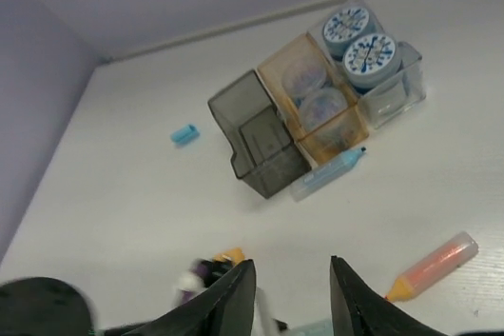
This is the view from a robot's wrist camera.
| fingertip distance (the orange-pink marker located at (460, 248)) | 0.254 meters. |
